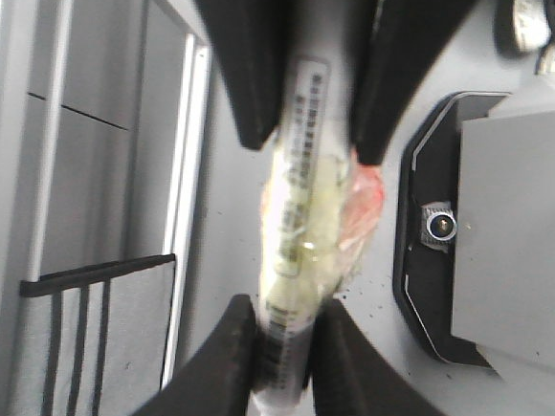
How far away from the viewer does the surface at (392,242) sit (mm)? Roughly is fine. 1007 millimeters
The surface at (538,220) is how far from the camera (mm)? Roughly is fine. 605 millimeters
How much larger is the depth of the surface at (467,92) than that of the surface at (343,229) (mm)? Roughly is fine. 792 millimeters
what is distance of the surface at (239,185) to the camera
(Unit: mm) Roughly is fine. 1047 millimeters
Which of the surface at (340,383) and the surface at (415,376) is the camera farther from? The surface at (415,376)
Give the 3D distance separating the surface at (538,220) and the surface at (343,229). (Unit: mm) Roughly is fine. 602 millimeters
